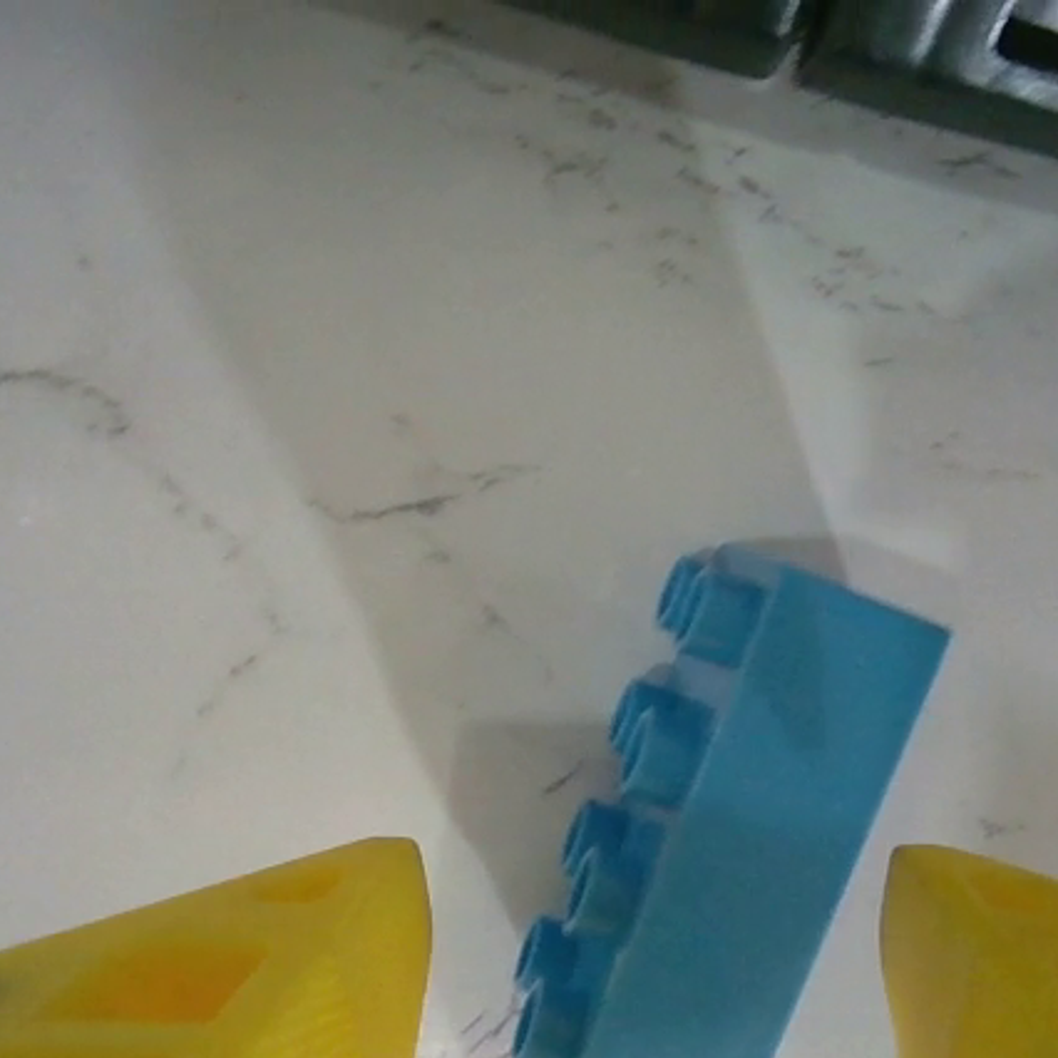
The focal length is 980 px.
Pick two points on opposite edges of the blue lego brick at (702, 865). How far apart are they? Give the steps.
Actual size ≈ 3.1 cm
Endpoints: (580, 814), (827, 918)
Size in the image = √((827 − 580)² + (918 − 814)²) = 268 px
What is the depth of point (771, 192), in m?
0.12
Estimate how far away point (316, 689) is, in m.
0.12
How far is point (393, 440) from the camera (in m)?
0.12
